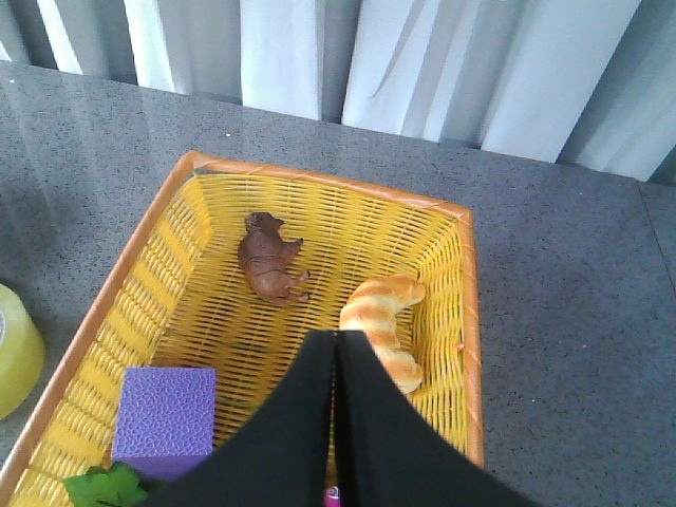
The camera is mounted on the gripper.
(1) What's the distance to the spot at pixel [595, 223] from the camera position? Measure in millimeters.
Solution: 612
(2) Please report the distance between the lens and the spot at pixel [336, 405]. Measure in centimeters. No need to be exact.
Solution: 10
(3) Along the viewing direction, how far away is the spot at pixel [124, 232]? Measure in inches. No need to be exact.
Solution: 21
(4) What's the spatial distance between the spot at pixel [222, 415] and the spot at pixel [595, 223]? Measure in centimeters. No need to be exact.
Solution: 47
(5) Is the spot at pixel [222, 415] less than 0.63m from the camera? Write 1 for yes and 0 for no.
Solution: 1
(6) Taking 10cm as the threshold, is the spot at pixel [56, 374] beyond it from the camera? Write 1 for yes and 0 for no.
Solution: 1
